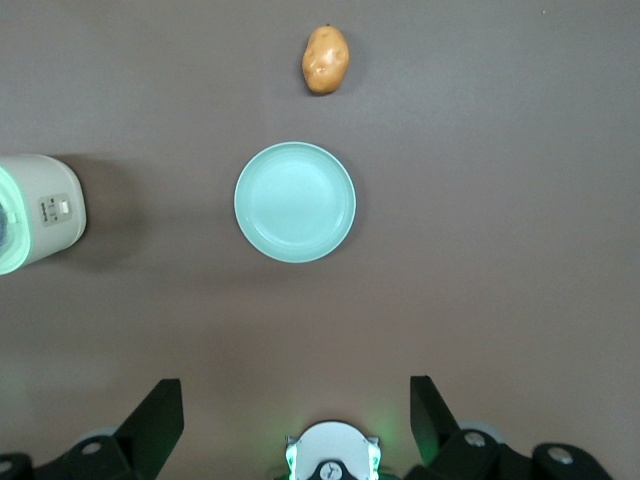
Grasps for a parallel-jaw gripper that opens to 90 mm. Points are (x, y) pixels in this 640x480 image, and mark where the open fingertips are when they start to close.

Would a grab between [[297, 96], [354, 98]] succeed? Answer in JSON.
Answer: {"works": false, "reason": "slips"}

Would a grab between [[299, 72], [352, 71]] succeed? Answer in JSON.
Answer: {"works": true}

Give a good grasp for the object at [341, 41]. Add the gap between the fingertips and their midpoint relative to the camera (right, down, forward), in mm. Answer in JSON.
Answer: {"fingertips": [[297, 59], [355, 60]], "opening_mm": 86, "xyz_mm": [3, -267, 566]}

